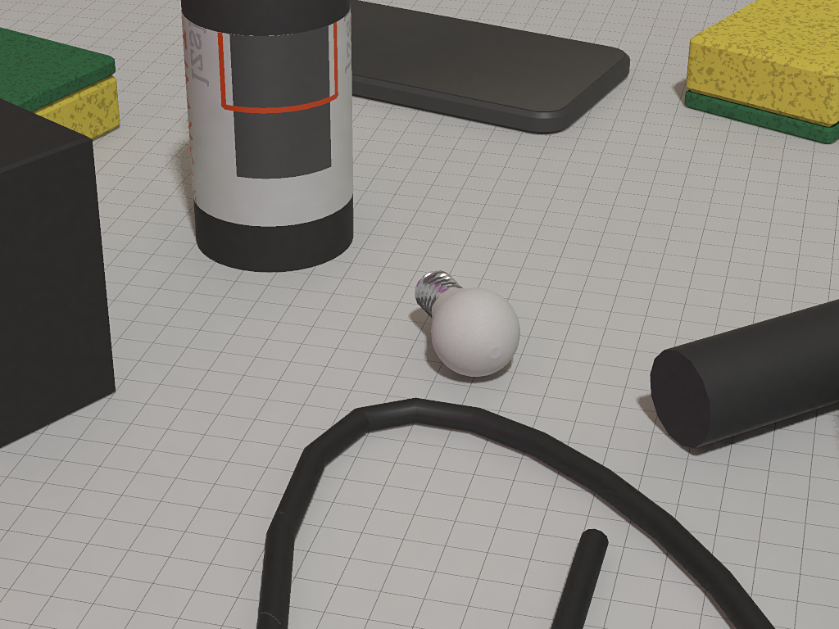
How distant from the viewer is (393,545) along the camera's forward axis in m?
0.395

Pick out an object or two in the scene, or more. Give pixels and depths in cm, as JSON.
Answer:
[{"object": "phone", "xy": [478, 69], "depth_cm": 63.0}]

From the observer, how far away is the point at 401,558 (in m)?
0.391

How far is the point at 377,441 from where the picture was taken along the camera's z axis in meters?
0.433

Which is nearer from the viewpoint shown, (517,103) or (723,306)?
(723,306)

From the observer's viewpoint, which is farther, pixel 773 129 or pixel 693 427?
pixel 773 129

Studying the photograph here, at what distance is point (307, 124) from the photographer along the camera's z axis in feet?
1.609

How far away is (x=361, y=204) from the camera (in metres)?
0.550

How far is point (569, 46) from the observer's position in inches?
25.61

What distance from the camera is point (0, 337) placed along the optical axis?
416 mm

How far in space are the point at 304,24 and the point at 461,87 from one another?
0.479 ft

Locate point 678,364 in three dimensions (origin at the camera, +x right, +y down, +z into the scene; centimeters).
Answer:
(6.2, 1.2, 42.3)

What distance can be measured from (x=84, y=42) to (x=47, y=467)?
292 millimetres

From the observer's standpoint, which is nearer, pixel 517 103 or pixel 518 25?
pixel 517 103

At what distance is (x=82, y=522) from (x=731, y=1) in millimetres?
419

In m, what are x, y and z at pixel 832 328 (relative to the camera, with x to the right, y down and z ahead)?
(0.102, 0.003, 0.434)

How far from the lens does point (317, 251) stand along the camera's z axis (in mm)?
512

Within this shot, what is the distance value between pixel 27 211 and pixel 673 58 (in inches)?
12.77
